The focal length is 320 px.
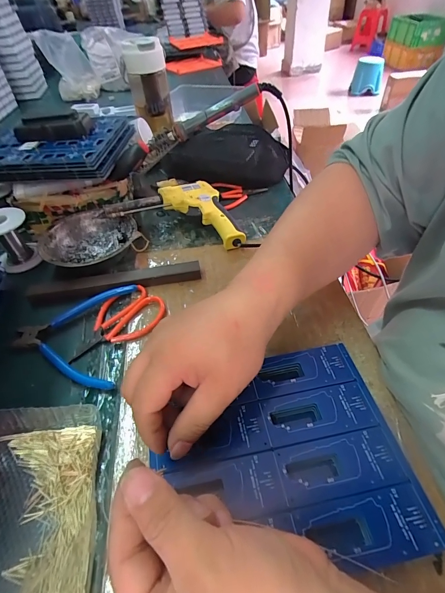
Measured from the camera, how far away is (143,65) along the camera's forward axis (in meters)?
0.612

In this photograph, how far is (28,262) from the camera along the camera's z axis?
449 millimetres

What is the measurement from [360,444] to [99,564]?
0.690ft

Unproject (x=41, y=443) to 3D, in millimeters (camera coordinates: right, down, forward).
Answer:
(-156, 127, 273)

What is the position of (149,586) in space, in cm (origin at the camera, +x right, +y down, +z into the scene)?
(-3.5, 13.8, 15.1)

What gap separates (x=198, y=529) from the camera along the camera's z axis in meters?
0.153

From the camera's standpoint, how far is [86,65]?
0.933m

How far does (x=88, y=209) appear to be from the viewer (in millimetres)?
470

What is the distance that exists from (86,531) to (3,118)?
3.487ft

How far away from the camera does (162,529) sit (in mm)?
153

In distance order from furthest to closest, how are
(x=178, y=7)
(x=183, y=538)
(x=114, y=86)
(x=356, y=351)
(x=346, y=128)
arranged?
(x=346, y=128) > (x=178, y=7) > (x=114, y=86) > (x=356, y=351) > (x=183, y=538)

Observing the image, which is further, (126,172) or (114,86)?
(114,86)

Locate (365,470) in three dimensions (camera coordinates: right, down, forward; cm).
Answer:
(10.7, 13.0, 23.6)

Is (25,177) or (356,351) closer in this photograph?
(356,351)

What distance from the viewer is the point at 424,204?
0.937ft

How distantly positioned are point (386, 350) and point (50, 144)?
0.511m

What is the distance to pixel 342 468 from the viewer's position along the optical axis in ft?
0.789

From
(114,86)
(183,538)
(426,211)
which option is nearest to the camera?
(183,538)

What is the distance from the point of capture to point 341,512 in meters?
0.220

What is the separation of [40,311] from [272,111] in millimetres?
1409

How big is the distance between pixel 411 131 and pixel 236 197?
1.000 ft

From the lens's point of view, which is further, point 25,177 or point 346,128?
point 346,128
